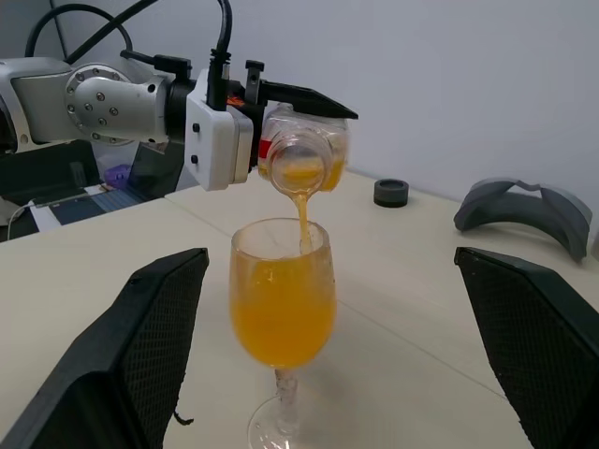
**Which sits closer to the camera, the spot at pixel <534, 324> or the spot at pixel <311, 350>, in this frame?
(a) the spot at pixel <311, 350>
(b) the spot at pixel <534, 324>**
b

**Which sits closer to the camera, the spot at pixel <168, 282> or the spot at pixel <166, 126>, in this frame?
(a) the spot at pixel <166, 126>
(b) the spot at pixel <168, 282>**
b

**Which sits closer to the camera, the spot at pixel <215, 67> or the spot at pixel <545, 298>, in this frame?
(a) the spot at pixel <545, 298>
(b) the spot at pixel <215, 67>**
a

